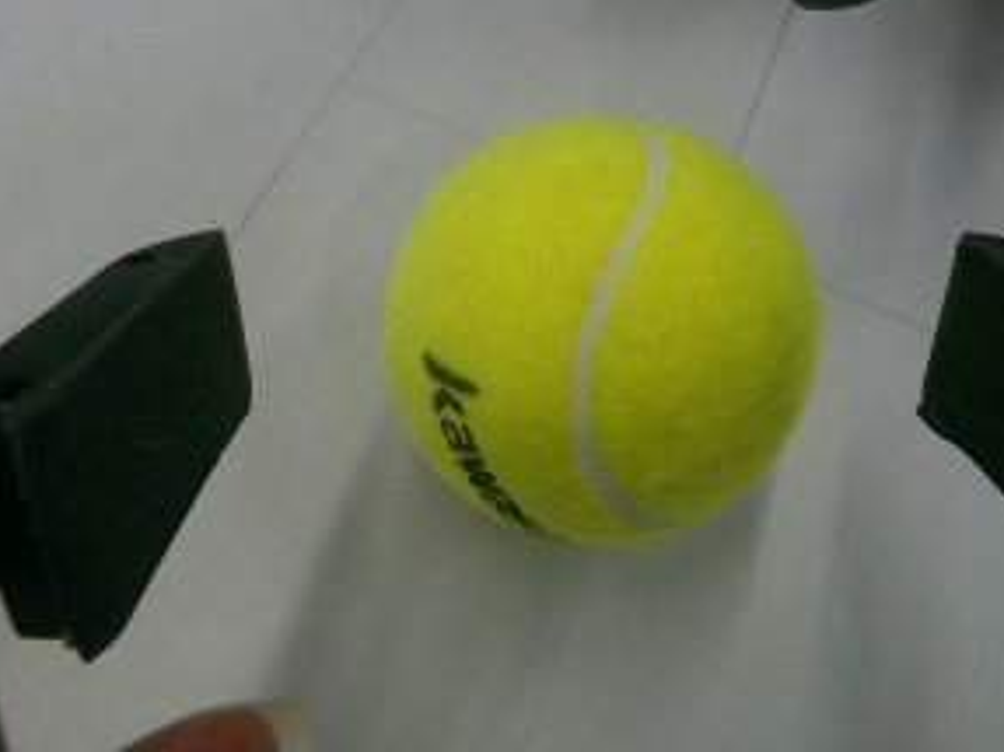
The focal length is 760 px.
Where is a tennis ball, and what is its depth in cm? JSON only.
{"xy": [603, 302], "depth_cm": 9.4}
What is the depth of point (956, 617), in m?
0.147
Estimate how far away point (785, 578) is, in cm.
14.6
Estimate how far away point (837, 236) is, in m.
0.181
